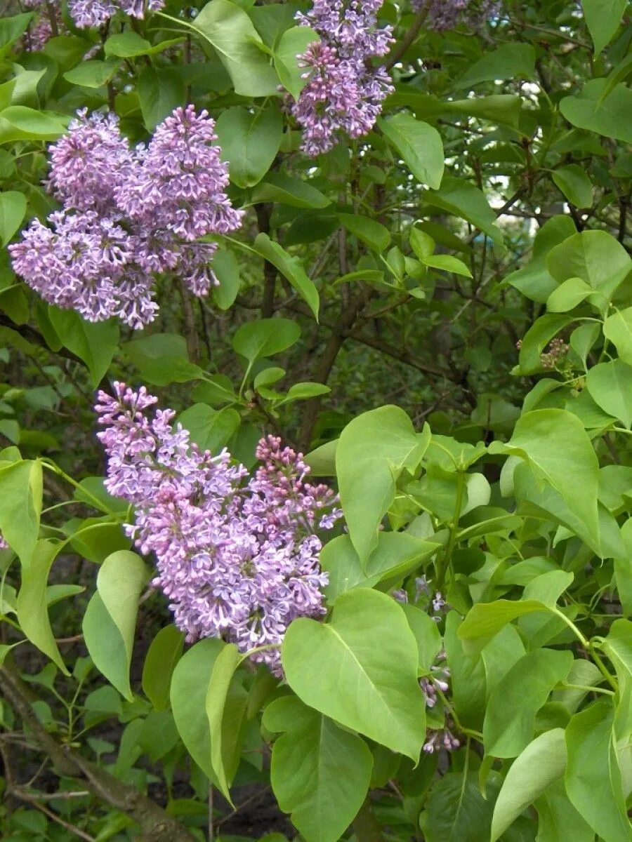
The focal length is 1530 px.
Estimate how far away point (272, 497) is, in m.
0.840
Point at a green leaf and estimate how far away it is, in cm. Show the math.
Position in the image: (361, 669)
Endpoints: (307, 619), (420, 750)
Span in the image = √((420 - 307)² + (750 - 619)²) = 173 px
True span ≈ 8.5 cm
Distance = focal length · true span / span in the image = 1530 · 8.5 / 173 = 75.2 cm
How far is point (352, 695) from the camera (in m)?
0.743
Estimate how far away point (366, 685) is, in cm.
74.7
